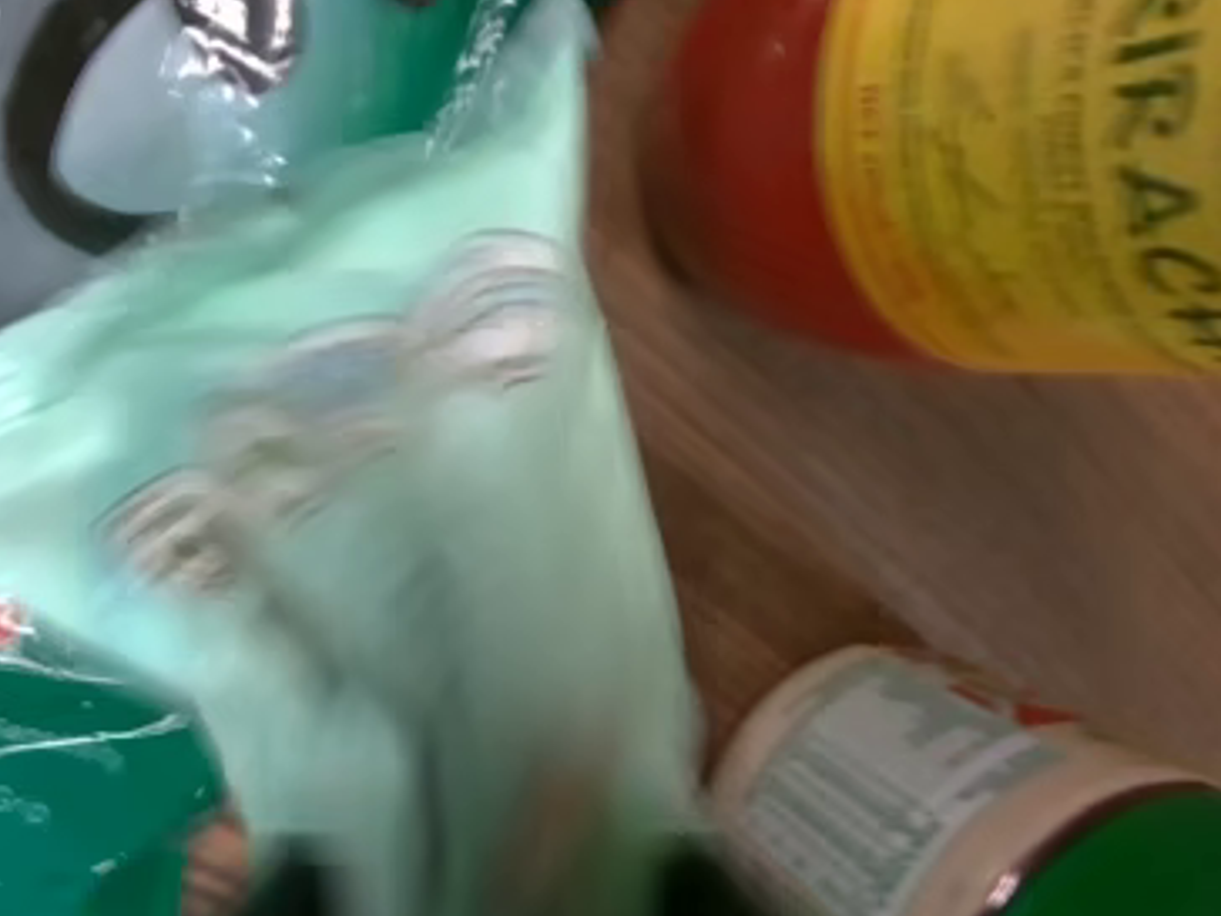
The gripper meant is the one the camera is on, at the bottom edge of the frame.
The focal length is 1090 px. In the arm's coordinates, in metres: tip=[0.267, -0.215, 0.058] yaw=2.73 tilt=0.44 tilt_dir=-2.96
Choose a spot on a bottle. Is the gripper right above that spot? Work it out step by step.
Bottle: pixel (1081, 135)
Spot straight below the gripper: (317, 628)
Gap right in the picture ≈ 0.049 m
Gap up in the picture ≈ 0.065 m
Picture right, in the arm's axes = (cos(yaw), sin(yaw)) = (cos(2.73), sin(2.73)) = (-0.916, 0.400)
Picture up, in the arm's axes = (-sin(yaw), cos(yaw)) = (-0.400, -0.916)
Move = gap right * picture right + gap up * picture up = 0.049 * (-0.916, 0.400) + 0.065 * (-0.400, -0.916) = (-0.071, -0.040) m
Target = tip + move = (0.267, -0.215) + (-0.071, -0.040) = (0.196, -0.255) m
Length of the move = sqrt((-0.071)^2 + (-0.040)^2) = 0.081 m
Lined up (within 0.02 m)? 0.081 >= 0.02, so no
